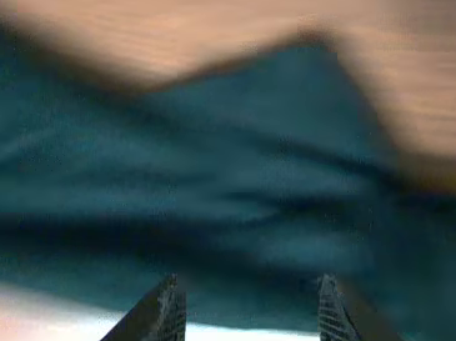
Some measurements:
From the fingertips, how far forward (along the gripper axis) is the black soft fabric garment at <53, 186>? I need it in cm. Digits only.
19.9
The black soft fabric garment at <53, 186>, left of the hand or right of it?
left
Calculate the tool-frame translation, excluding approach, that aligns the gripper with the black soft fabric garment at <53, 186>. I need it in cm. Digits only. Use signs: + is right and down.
-15.5, 7.9
